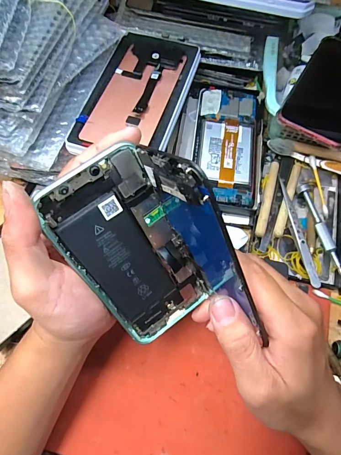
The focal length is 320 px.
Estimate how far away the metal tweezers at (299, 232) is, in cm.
35.2
